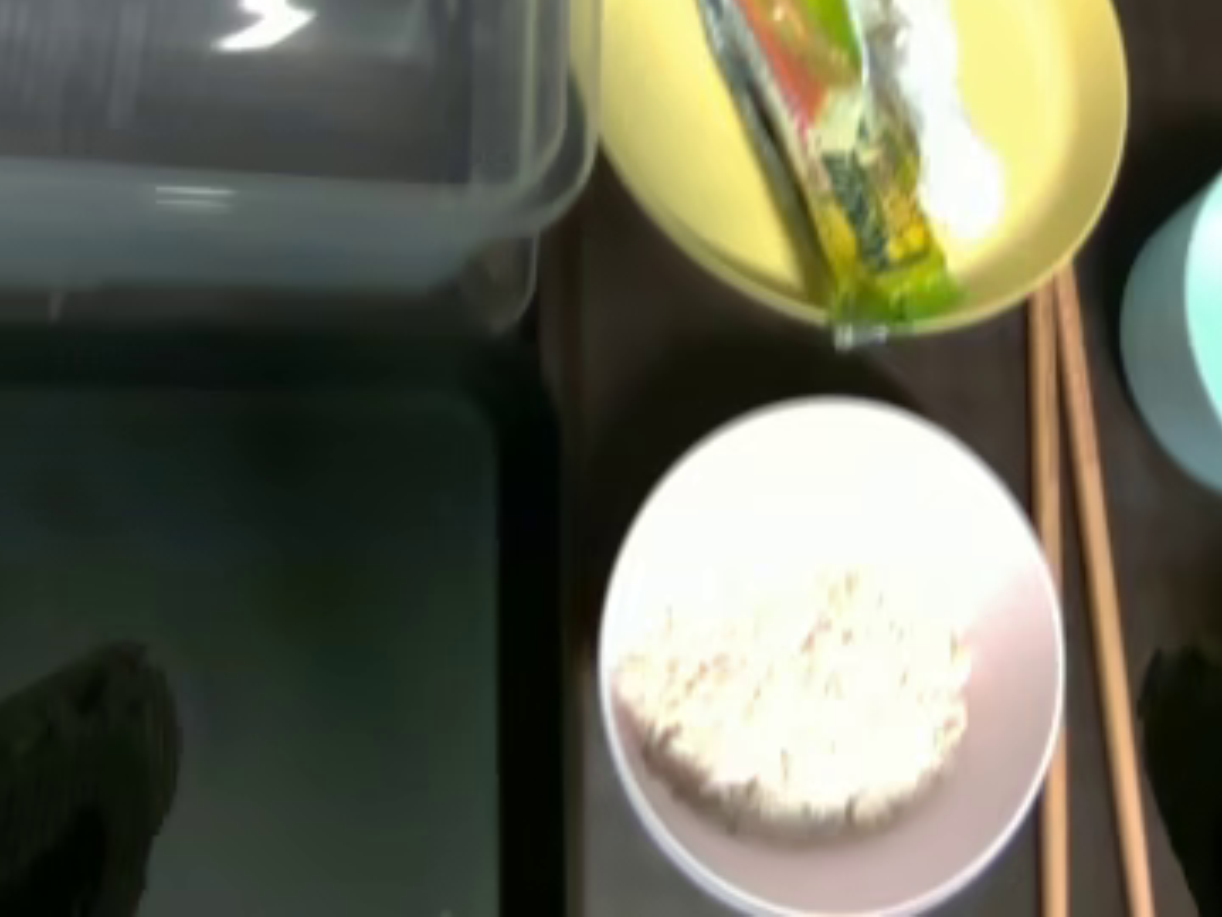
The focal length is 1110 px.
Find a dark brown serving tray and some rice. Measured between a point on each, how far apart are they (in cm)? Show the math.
Dark brown serving tray: at (670, 354), depth ≈ 31.4 cm
Rice: at (792, 684), depth ≈ 29.1 cm
Gap in the image plane ≈ 9.2 cm
Depth gap = 31.4 - 29.1 = 2.3 cm
Distance = √(gap in the image plane² + depth gap²) = √(9.2² + 2.3²) = 9.5 cm
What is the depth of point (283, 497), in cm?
27.7
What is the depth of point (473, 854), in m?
0.27
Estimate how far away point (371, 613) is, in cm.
27.7
